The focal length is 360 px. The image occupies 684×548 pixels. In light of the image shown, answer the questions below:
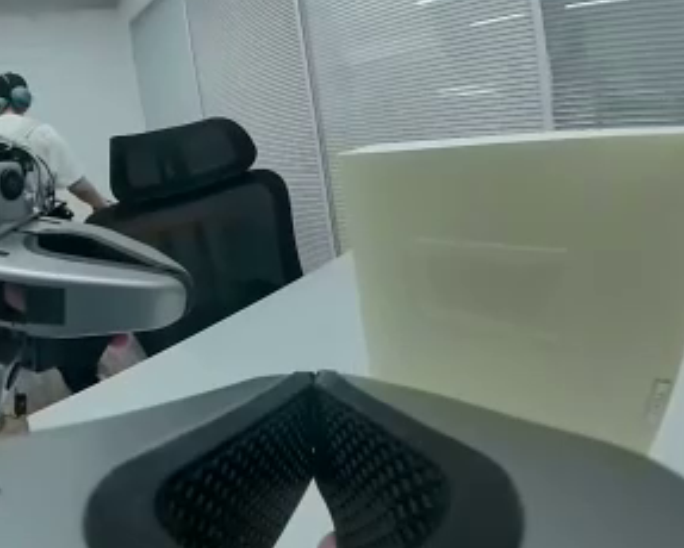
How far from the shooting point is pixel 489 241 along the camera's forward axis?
0.688ft

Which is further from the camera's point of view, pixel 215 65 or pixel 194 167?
pixel 215 65

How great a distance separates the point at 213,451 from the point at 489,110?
140.1cm

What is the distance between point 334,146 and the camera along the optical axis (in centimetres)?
168.1

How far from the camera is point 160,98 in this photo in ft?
8.333

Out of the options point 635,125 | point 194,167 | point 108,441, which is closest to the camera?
point 108,441

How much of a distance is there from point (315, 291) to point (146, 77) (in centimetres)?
299.9

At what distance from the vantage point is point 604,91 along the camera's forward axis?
3.082 ft

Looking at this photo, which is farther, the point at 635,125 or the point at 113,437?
the point at 635,125

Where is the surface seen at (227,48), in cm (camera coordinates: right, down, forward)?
(-69.9, -136.0, 186.3)

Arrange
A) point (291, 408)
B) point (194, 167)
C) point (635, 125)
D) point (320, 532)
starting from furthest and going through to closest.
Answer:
point (635, 125), point (194, 167), point (320, 532), point (291, 408)

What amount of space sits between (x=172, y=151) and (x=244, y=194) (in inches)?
7.75

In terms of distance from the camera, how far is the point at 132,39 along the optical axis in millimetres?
2551

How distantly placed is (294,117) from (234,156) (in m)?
1.119

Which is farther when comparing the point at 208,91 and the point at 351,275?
the point at 208,91

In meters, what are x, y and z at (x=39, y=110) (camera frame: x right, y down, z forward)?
(-2.578, -1.286, 2.269)

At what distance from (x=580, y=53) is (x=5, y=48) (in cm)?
393.6

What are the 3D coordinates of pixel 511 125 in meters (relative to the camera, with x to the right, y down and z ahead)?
(0.619, -0.516, 1.168)

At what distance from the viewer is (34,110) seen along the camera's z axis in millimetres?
2243

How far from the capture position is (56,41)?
2195 mm

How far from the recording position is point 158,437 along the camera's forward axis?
0.074m

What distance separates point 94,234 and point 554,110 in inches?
52.90

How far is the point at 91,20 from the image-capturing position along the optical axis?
7.685 ft
